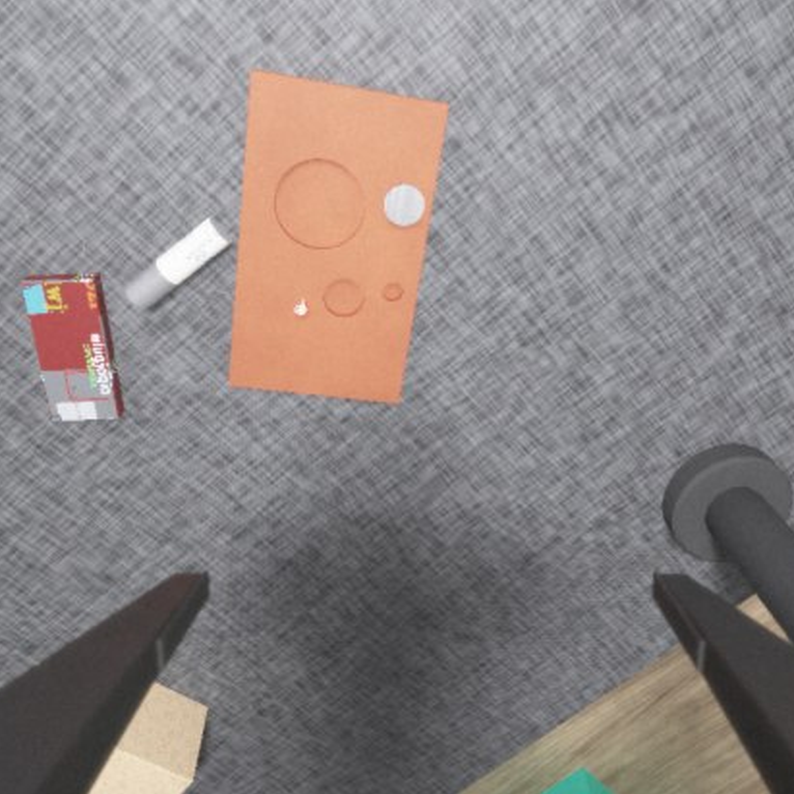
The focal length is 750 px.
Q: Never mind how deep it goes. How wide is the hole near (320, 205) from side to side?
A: 5.2 centimetres
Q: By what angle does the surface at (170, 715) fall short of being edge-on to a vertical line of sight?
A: 0 degrees
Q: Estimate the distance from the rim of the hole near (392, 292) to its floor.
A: 0.6 centimetres
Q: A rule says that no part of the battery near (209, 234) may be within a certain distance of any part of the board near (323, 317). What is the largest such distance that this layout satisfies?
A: 0.4 centimetres
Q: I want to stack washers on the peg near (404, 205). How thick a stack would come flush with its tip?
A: 0.7 centimetres
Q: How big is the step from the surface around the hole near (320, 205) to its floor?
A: 0.5 centimetres
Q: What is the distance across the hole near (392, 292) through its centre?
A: 1.2 centimetres
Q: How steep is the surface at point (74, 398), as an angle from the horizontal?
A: 0 degrees
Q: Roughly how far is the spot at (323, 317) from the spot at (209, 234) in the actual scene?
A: 8.1 centimetres
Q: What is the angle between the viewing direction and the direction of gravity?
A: 25 degrees
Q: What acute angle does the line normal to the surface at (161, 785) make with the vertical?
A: 0 degrees
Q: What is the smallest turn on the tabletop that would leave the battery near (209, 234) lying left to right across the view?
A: 37 degrees
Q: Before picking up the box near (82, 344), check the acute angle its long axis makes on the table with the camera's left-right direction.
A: 89 degrees
